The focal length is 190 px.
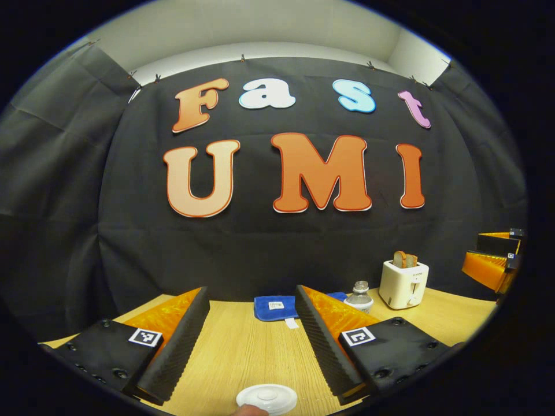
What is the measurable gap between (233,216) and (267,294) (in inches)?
14.78

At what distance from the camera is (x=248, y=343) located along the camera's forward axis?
371 millimetres

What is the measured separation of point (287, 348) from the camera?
346mm

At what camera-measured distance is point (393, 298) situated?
0.46m

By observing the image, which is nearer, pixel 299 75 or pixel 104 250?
pixel 104 250

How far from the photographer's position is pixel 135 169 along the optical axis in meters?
0.61

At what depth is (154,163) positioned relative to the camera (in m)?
0.65

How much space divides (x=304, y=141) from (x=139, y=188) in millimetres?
707

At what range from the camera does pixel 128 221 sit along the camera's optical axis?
58.0 cm

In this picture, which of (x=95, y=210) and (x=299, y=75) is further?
(x=299, y=75)

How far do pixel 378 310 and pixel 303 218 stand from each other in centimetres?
47.9

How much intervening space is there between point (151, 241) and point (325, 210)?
702mm

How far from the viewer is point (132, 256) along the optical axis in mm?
578

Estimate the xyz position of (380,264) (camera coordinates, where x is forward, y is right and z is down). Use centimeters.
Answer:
(61.2, 41.2, 24.1)

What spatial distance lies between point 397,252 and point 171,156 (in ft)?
3.17

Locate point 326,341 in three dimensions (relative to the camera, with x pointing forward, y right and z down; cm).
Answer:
(7.0, 2.9, 7.8)

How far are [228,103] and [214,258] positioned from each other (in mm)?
730

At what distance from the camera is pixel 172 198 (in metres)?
0.63

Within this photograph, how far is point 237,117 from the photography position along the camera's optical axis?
25.61 inches

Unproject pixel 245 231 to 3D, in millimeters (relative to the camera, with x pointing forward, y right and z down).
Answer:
(646, -111, 95)
